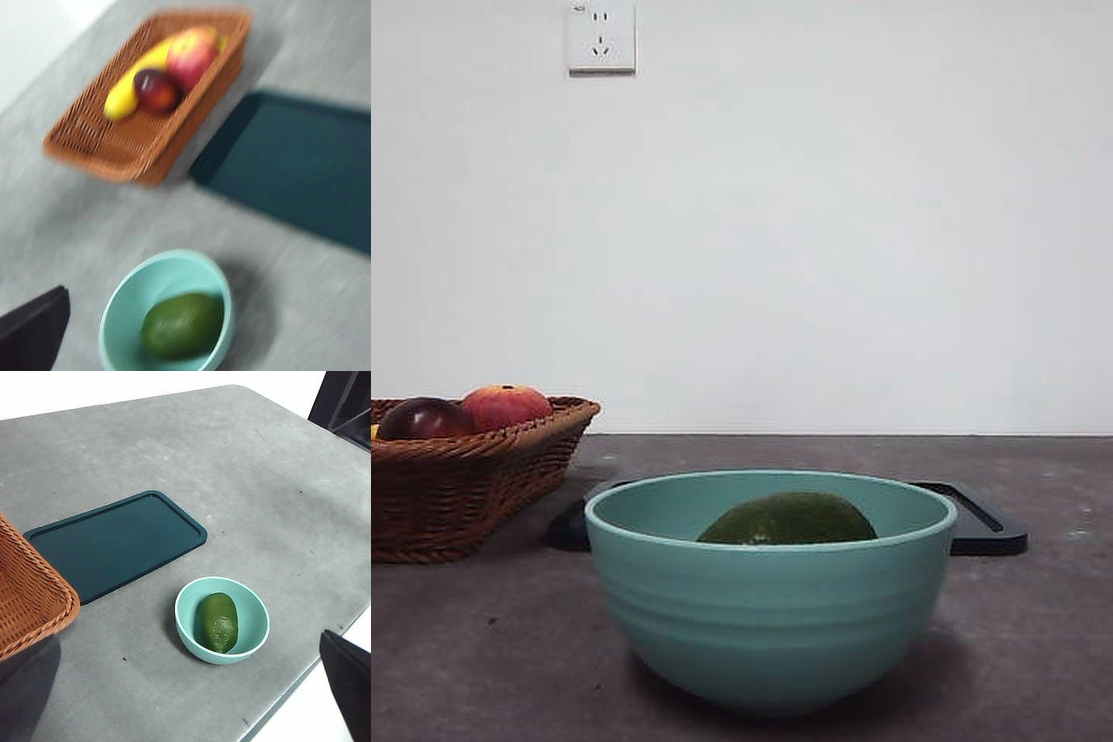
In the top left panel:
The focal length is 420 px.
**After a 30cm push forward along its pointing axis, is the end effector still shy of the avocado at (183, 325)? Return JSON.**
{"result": false}

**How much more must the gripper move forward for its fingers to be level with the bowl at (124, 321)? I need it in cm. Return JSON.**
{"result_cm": 21.0}

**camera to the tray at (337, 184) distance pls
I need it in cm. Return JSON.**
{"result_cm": 42.2}

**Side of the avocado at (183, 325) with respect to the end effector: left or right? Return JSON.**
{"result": "left"}

